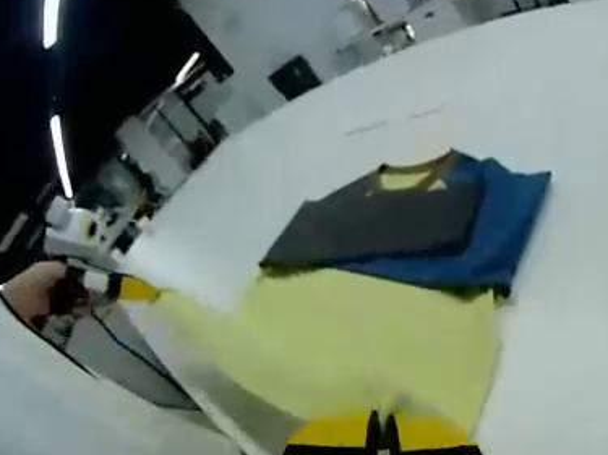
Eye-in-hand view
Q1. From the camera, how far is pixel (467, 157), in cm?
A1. 36.1 centimetres

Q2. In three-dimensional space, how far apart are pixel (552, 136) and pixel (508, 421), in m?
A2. 0.316 metres

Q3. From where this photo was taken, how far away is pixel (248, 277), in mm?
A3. 528 millimetres

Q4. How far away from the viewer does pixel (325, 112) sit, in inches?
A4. 39.8 inches

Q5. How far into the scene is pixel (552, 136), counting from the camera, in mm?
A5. 307 millimetres

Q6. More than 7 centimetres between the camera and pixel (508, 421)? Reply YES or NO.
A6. YES

